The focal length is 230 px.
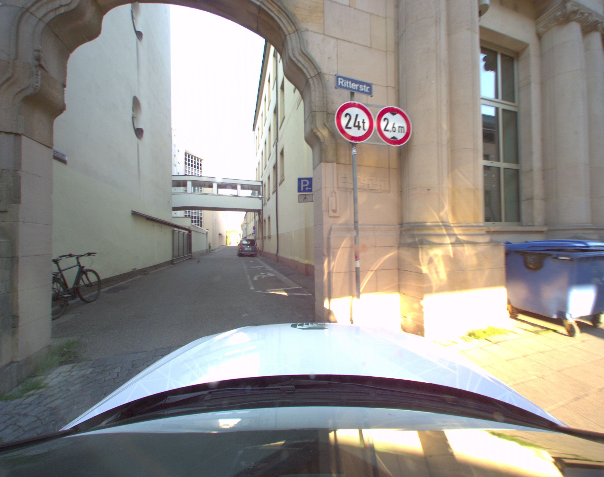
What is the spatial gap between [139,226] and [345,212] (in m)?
8.55

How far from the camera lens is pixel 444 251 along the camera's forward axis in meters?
3.31

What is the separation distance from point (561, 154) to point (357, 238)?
4.78 m

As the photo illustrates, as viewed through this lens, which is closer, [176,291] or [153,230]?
[176,291]

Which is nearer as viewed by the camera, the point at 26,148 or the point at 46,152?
the point at 26,148

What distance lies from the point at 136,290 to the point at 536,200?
965 cm

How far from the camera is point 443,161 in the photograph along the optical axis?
12.1 ft

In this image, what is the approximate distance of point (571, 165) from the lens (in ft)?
14.7

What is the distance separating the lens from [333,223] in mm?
3407

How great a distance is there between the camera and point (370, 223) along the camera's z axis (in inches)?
140

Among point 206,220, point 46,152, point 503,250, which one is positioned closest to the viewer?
point 46,152

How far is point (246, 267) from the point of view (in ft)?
36.7

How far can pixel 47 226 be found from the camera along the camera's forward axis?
2.63 m

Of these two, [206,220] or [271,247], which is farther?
[206,220]

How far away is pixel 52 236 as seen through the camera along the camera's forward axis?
2684 mm

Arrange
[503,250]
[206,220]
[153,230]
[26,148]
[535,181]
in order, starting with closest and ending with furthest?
[26,148] < [503,250] < [535,181] < [153,230] < [206,220]

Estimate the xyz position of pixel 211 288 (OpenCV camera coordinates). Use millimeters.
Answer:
(-2572, 1362, 6115)

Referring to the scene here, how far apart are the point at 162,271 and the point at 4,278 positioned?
25.8 ft

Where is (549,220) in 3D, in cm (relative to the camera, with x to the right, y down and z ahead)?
(506, -33, 470)

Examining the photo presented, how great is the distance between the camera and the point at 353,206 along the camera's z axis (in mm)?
3493

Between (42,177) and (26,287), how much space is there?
1204 millimetres

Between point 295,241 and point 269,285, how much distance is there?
3.80 m

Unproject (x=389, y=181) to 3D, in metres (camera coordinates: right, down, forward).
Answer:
(1.39, -0.92, 3.77)
